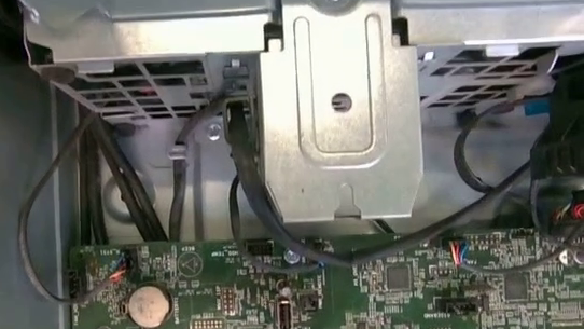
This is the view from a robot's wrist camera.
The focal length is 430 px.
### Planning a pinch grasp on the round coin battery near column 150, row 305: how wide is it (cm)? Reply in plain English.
Measured across, the round coin battery near column 150, row 305 comes to 2.0 cm.

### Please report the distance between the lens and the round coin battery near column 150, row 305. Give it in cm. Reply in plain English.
The range from the camera to the round coin battery near column 150, row 305 is 20.5 cm.

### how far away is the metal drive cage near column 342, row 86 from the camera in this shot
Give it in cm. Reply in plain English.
The camera is separated from the metal drive cage near column 342, row 86 by 13.0 cm.

